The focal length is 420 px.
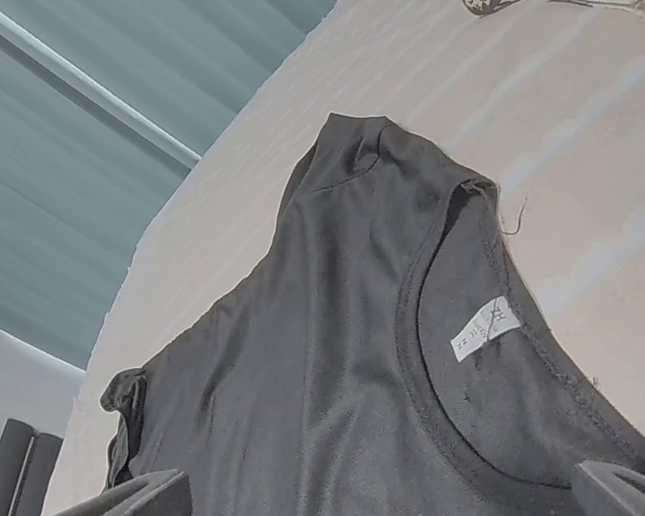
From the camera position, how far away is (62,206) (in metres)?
1.74

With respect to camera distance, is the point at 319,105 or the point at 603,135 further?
the point at 319,105

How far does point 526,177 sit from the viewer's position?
0.21 meters

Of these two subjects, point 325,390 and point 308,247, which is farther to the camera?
point 308,247

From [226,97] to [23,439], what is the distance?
1957mm

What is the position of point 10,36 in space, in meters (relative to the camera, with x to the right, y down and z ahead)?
(-1.187, -0.817, 1.282)

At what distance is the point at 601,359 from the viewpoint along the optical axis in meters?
0.13

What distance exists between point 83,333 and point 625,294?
8.466ft

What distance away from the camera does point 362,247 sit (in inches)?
11.32

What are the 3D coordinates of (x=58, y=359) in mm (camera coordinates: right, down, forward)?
(-1606, 601, 2310)

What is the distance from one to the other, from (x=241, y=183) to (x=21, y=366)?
223.8 centimetres

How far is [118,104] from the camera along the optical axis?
1.50 meters

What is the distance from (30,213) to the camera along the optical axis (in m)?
1.74

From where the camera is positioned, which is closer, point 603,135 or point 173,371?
point 603,135

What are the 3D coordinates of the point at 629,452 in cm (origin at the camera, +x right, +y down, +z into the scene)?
(9.7, 6.3, 10.6)

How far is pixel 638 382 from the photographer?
0.381ft

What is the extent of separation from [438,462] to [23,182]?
2066 mm

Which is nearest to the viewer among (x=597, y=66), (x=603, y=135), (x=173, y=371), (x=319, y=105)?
(x=603, y=135)

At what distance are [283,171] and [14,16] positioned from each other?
152.4 centimetres

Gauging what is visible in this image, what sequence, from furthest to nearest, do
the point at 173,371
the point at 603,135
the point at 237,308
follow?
the point at 173,371 → the point at 237,308 → the point at 603,135

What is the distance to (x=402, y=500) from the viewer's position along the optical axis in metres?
0.16

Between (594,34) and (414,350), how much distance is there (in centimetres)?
22.9

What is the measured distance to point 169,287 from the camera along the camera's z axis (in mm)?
707
